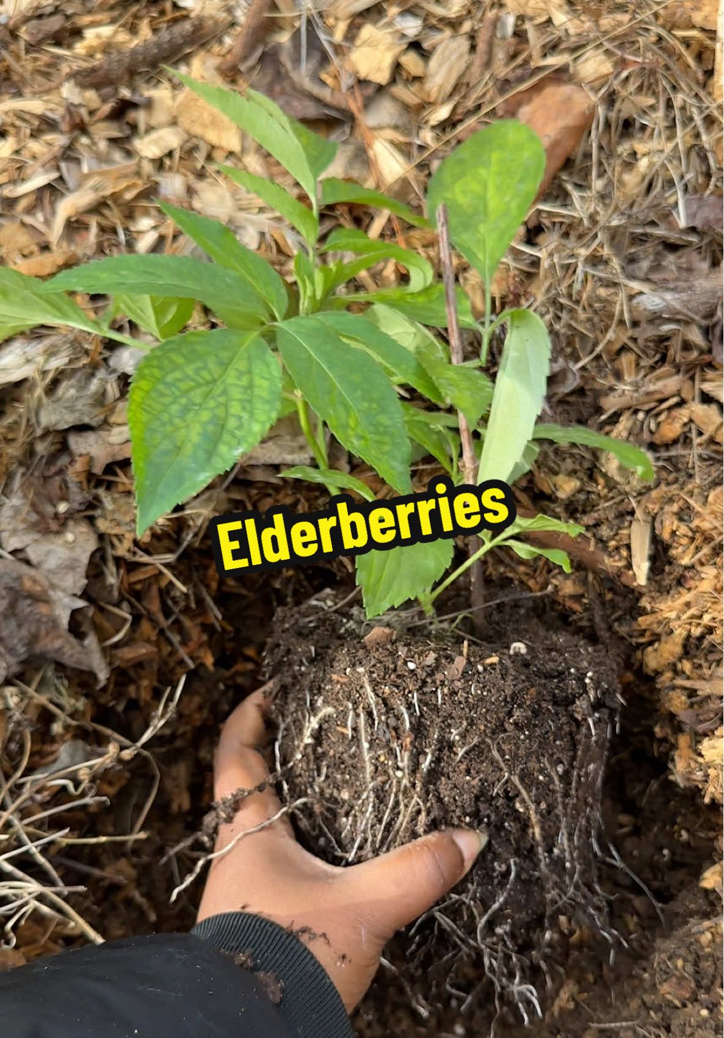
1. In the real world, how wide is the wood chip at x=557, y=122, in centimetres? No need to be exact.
To grasp the wood chip at x=557, y=122, the gripper must open about 3 cm.
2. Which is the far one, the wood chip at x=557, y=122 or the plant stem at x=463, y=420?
For the wood chip at x=557, y=122 versus the plant stem at x=463, y=420, the deeper object is the wood chip.
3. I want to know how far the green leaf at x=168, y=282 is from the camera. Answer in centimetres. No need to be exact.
Looking through the camera, the green leaf at x=168, y=282 is about 31 cm away.
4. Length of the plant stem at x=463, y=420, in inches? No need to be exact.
The true length of the plant stem at x=463, y=420, not its pixel size, is 6 in.
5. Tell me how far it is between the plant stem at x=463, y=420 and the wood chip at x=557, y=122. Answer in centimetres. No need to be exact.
Straight-line distance, the plant stem at x=463, y=420 to the wood chip at x=557, y=122: 17 cm.
